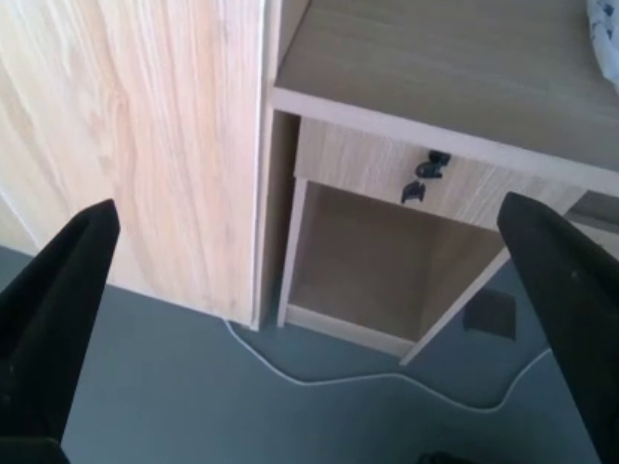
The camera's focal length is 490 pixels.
Work out how far the point at x=178, y=391 is from the camera's viewpoint. In centimetres, please. Format: JSON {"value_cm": 94.8}
From the camera, how far is the point at x=413, y=349 in centimetres? Format: JSON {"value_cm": 94.5}
Where along the depth axis is the point at x=321, y=327, counting from the camera in centimetres? Format: JSON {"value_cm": 99.3}
Check whether the point at x=234, y=449 lies at a greater depth than the point at x=330, y=67. Format: JSON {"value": true}
Check which of the point at x=175, y=445 and the point at x=281, y=170 is farther from the camera. Format: JSON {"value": "point at x=175, y=445"}
Using depth, how far is the point at x=178, y=391 from the point at x=234, y=449 in centimetres? Format: JSON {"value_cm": 15.7}
How far do you reckon the point at x=321, y=327 is from the point at x=281, y=170 in centimetres? Format: JSON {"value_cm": 47.2}
